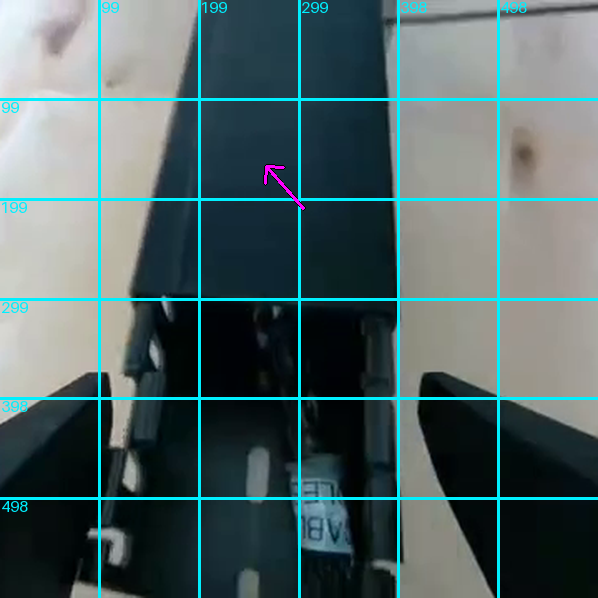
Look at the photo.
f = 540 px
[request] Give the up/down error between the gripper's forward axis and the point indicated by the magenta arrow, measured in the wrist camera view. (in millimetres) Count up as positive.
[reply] +44
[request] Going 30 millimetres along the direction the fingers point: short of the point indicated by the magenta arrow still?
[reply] no
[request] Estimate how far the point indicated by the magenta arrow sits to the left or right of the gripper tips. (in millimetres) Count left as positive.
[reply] +1
